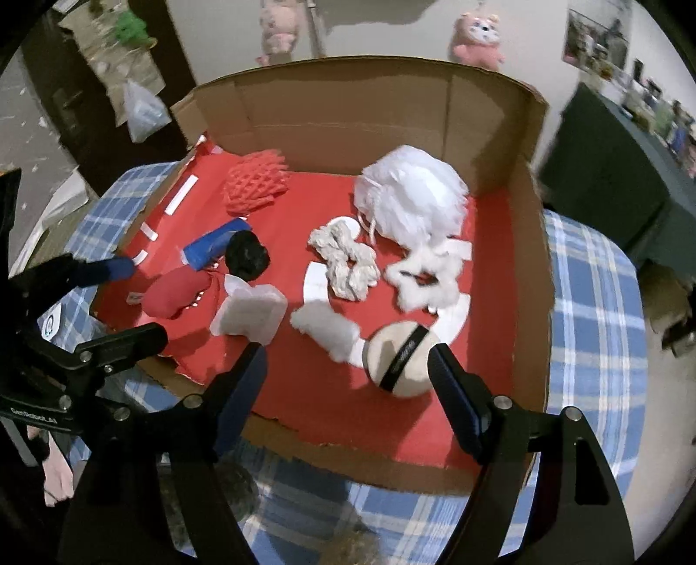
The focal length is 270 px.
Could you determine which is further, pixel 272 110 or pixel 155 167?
pixel 155 167

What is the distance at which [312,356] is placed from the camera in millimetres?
193

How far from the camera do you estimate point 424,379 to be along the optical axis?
0.541 ft

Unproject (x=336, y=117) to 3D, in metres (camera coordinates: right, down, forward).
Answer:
(-0.009, -0.154, 0.228)

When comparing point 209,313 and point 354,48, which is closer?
point 209,313

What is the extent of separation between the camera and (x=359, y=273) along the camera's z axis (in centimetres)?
18.8

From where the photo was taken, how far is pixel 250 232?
225mm

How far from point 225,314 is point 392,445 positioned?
15.6cm

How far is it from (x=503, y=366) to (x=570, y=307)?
112 mm

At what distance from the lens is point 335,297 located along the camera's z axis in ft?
0.706

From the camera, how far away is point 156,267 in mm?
234

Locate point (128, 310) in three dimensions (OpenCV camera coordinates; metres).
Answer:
(-0.226, 0.034, 0.211)

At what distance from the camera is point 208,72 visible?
0.995m

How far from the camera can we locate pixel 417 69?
0.163 m

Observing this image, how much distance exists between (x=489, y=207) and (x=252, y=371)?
0.254 m

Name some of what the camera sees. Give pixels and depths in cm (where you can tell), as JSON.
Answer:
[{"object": "poster", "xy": [597, 41]}, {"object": "blue plaid cloth", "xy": [596, 295]}, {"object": "plastic bag", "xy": [144, 114], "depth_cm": 74.8}, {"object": "wall", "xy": [383, 35]}]

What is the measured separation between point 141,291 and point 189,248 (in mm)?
78

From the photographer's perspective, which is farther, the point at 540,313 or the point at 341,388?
the point at 341,388
